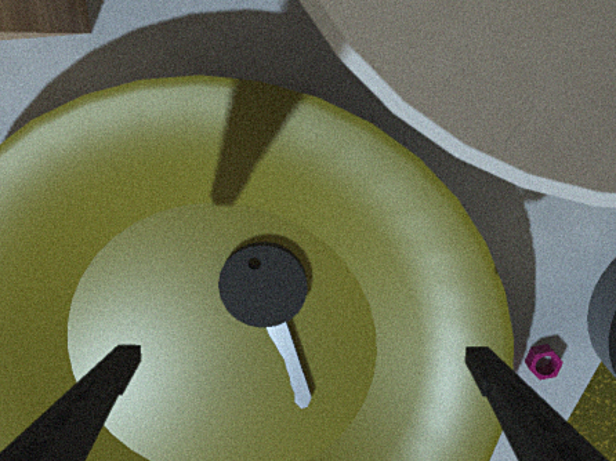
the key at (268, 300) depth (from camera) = 7 inches
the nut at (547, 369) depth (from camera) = 8 inches
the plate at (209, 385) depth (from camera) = 8 inches
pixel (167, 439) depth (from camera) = 8 inches
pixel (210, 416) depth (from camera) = 8 inches
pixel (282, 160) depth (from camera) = 7 inches
